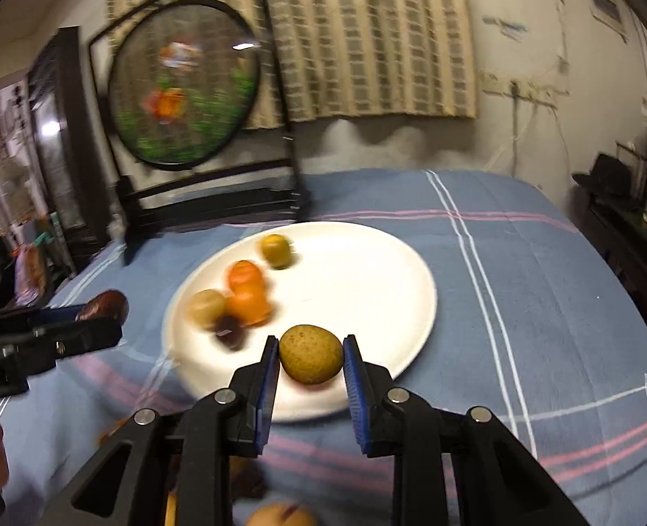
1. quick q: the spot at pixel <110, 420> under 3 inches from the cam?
No.
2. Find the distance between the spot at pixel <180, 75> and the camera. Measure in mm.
Maybe 305 millimeters.
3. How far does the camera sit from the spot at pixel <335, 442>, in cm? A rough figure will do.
Approximately 16 centimeters.
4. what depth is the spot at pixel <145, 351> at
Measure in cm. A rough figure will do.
24 centimeters from the camera.
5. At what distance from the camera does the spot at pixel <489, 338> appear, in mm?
198 millimeters from the camera.
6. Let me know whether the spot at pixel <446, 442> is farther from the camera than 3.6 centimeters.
Yes.
